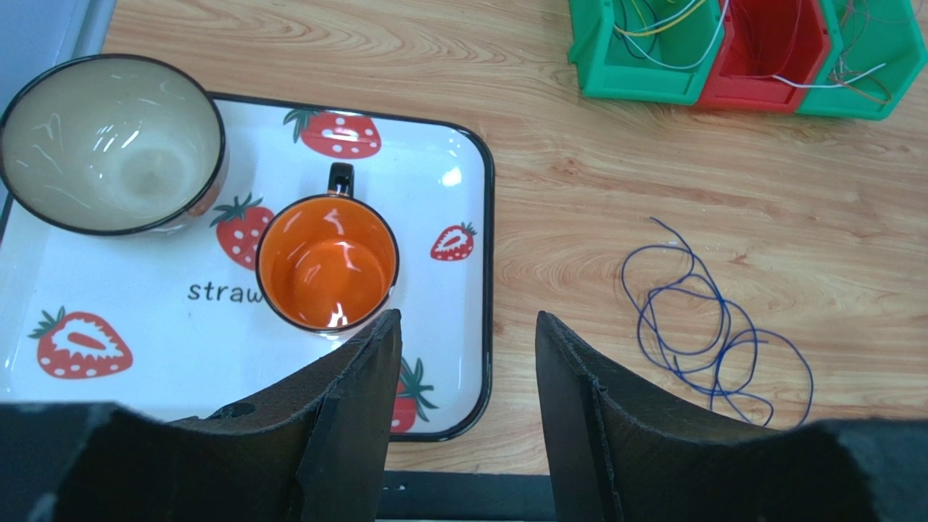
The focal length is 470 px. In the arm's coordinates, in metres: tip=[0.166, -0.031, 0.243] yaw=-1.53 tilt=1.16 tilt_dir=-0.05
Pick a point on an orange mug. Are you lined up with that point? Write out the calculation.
Orange mug: pixel (327, 258)
Where the gripper would land if lowered vertically: (410, 369)
Offset right in the image ≈ -0.071 m
Offset up in the image ≈ 0.083 m
Image right, in the arm's axes = (cos(yaw), sin(yaw)) = (cos(-1.53), sin(-1.53)) = (0.041, -0.999)
Image up, in the arm's axes = (-sin(yaw), cos(yaw)) = (0.999, 0.041)
Move = offset right * image right + offset up * image up = -0.071 * (0.041, -0.999) + 0.083 * (0.999, 0.041) = (0.080, 0.074) m
Goal = tip + move = (0.166, -0.031) + (0.080, 0.074) = (0.246, 0.043) m
Distance to move = sqrt(0.080^2 + 0.074^2) = 0.109 m
Lined up (within 0.02 m)? 0.109 >= 0.02, so no
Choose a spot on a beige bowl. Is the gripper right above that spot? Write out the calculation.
Beige bowl: pixel (114, 158)
Where the gripper would land if lowered vertically: (410, 369)
Offset right in the image ≈ -0.226 m
Offset up in the image ≈ 0.143 m
Image right, in the arm's axes = (cos(yaw), sin(yaw)) = (cos(-1.53), sin(-1.53)) = (0.041, -0.999)
Image up, in the arm's axes = (-sin(yaw), cos(yaw)) = (0.999, 0.041)
Move = offset right * image right + offset up * image up = -0.226 * (0.041, -0.999) + 0.143 * (0.999, 0.041) = (0.134, 0.232) m
Goal = tip + move = (0.166, -0.031) + (0.134, 0.232) = (0.300, 0.201) m
Distance to move = sqrt(0.134^2 + 0.232^2) = 0.268 m
Lined up (within 0.02 m)? 0.268 >= 0.02, so no
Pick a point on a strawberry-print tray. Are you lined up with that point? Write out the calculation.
Strawberry-print tray: pixel (140, 323)
Where the gripper would land if lowered vertically: (410, 369)
Offset right in the image ≈ -0.199 m
Offset up in the image ≈ 0.027 m
Image right, in the arm's axes = (cos(yaw), sin(yaw)) = (cos(-1.53), sin(-1.53)) = (0.041, -0.999)
Image up, in the arm's axes = (-sin(yaw), cos(yaw)) = (0.999, 0.041)
Move = offset right * image right + offset up * image up = -0.199 * (0.041, -0.999) + 0.027 * (0.999, 0.041) = (0.019, 0.200) m
Goal = tip + move = (0.166, -0.031) + (0.019, 0.200) = (0.185, 0.169) m
Distance to move = sqrt(0.019^2 + 0.200^2) = 0.201 m
Lined up (within 0.02 m)? 0.201 >= 0.02, so no
